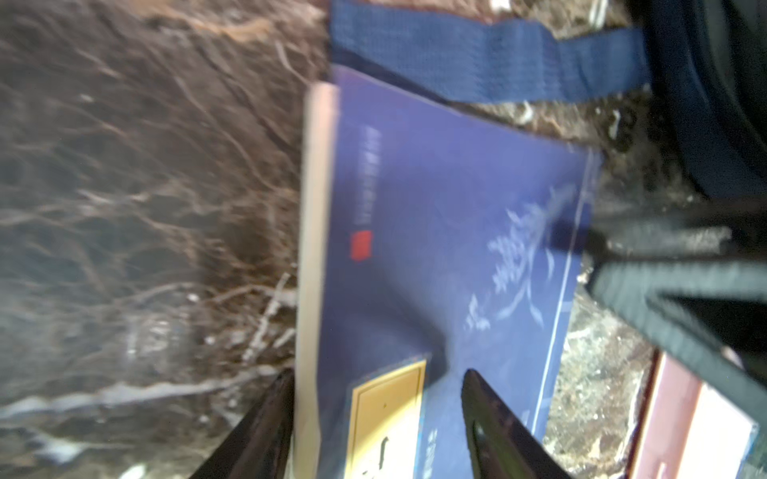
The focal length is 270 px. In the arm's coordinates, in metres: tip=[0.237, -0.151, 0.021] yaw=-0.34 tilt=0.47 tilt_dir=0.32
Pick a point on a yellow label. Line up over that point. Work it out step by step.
Yellow label: at (384, 421)
Spot straight below the gripper: (369, 378)
Offset right in the image ≈ 0.006 m
Offset up in the image ≈ -0.018 m
Image right, in the arm's axes = (cos(yaw), sin(yaw)) = (cos(-0.34), sin(-0.34)) = (0.943, -0.333)
Image up, in the arm's axes = (-sin(yaw), cos(yaw)) = (0.333, 0.943)
Move = offset right × image right + offset up × image up = 0.006 × (0.943, -0.333) + (-0.018) × (0.333, 0.943) = (0.000, -0.019) m
New position = tip + move = (0.237, -0.151) + (0.000, -0.019) = (0.237, -0.170) m
Length of the move = √(0.000² + (-0.019)²) = 0.019 m
Lined up before the move (within 0.02 m)? 0.019 < 0.02, so yes
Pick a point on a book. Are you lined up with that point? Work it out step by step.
Book: at (446, 203)
Spot straight below the gripper: (369, 378)
Offset right in the image ≈ 0.032 m
Offset up in the image ≈ 0.059 m
Image right, in the arm's axes = (cos(yaw), sin(yaw)) = (cos(-0.34), sin(-0.34)) = (0.943, -0.333)
Image up, in the arm's axes = (-sin(yaw), cos(yaw)) = (0.333, 0.943)
Move = offset right × image right + offset up × image up = 0.032 × (0.943, -0.333) + 0.059 × (0.333, 0.943) = (0.050, 0.045) m
New position = tip + move = (0.237, -0.151) + (0.050, 0.045) = (0.287, -0.106) m
Length of the move = √(0.050² + 0.045²) = 0.067 m
Lined up (within 0.02 m)? 0.067 ≥ 0.02, so no
